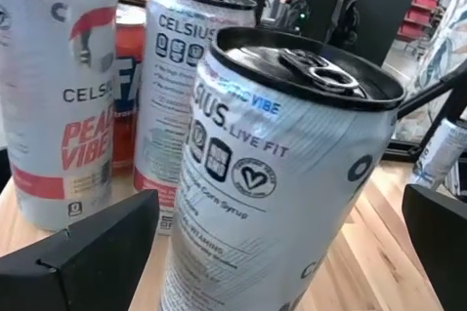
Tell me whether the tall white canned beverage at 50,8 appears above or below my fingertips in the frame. In the frame, the tall white canned beverage at 50,8 is above the fingertips.
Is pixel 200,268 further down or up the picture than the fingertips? Pixel 200,268 is further down in the picture.
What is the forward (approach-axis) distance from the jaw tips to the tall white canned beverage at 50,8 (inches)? Approx. 2 in.
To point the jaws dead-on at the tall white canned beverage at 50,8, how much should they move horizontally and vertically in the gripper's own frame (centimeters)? It's 9 cm to the left and 7 cm up in the gripper's frame.
